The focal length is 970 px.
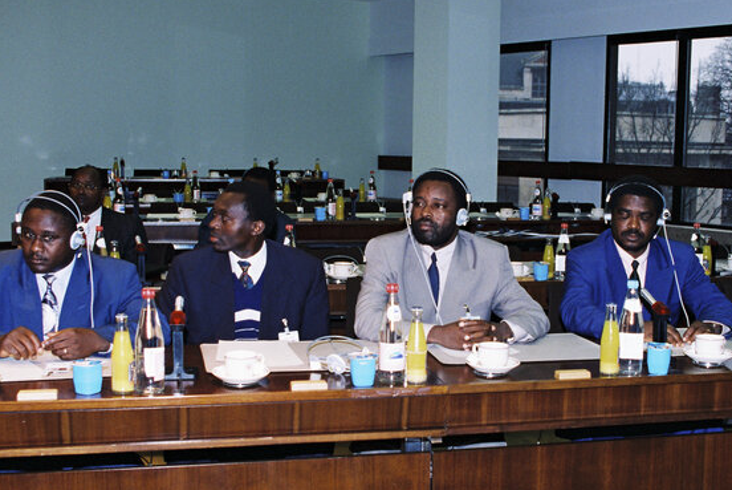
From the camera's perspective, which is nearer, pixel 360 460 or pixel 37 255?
pixel 360 460

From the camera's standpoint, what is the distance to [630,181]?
141 inches

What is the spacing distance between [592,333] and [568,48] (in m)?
7.35

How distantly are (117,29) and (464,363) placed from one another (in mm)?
9439

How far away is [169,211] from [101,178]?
2.01 m

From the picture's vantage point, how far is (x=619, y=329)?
2.79 m

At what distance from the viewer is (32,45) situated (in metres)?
10.7

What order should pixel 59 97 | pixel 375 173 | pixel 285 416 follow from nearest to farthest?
pixel 285 416 < pixel 59 97 < pixel 375 173

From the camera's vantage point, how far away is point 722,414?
8.92 feet

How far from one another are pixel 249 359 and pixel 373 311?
849 millimetres

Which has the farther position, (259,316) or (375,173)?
(375,173)

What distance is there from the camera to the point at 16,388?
247 centimetres

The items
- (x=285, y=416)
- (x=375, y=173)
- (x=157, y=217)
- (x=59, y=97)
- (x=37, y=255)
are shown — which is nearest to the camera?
(x=285, y=416)

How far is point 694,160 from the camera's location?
9.04 metres

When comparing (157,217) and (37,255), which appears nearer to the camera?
(37,255)

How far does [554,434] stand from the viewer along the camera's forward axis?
10.2 feet

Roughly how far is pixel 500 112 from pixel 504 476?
896 centimetres

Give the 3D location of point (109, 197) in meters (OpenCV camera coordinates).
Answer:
(-2.03, -0.38, 7.80)

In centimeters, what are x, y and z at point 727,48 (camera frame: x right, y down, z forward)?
(327, -178, 869)

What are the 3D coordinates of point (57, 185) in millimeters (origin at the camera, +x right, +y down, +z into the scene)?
(-2877, -555, 9230)

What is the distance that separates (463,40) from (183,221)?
360 cm

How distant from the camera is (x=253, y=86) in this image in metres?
12.3

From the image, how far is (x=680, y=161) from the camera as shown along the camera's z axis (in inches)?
359
